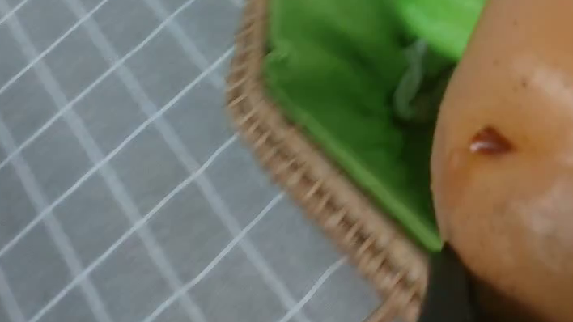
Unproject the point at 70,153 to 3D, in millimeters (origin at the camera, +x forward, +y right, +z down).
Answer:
(483, -134, -5)

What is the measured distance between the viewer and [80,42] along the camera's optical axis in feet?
1.71

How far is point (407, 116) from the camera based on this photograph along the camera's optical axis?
33.4 cm

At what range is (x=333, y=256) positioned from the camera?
1.251 feet

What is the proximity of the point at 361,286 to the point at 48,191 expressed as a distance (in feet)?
0.71

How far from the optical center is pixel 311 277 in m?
0.38

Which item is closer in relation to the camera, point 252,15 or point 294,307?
point 252,15

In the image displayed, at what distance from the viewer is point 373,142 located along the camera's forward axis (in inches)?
12.36

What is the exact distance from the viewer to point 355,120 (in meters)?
0.30

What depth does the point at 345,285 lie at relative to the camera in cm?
37.2

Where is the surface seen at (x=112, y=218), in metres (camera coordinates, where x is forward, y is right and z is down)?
(0.448, -0.100, 0.033)

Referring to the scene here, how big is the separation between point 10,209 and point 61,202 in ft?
0.12

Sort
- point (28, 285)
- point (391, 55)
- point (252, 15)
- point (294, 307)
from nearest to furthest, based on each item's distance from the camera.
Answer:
point (252, 15) < point (391, 55) < point (294, 307) < point (28, 285)

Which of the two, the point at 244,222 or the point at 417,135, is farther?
the point at 244,222

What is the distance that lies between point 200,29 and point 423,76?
0.649 feet

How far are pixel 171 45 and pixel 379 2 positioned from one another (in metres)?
0.21

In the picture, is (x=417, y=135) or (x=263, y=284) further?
(x=263, y=284)

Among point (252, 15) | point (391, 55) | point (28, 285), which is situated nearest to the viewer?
point (252, 15)

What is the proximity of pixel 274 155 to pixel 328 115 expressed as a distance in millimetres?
37

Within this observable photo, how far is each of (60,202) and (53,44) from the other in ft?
0.41

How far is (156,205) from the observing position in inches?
17.30

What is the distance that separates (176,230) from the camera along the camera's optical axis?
42.7cm

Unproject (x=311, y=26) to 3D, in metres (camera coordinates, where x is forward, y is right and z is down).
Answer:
(0.284, 0.009, -0.052)
